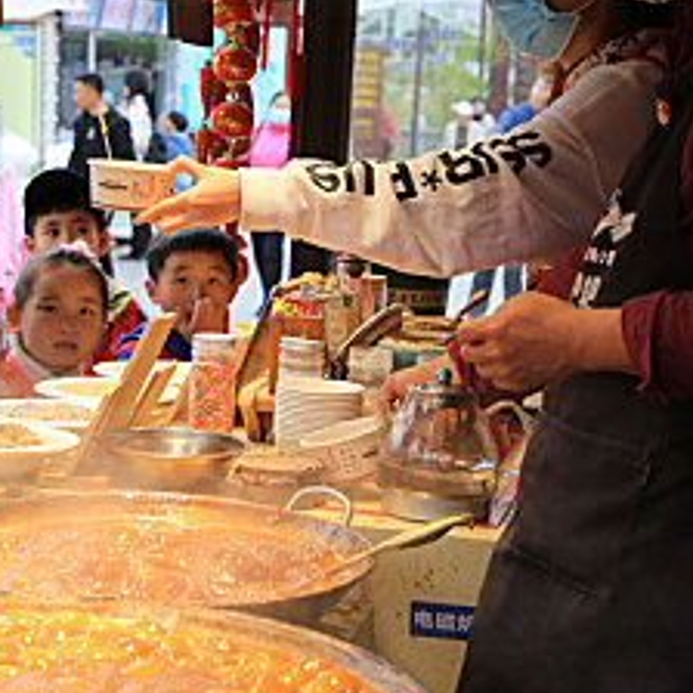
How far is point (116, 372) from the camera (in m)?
3.875
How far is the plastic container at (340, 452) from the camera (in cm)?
301.5
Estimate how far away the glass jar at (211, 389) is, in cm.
333.4
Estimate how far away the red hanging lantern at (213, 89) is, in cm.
478.5
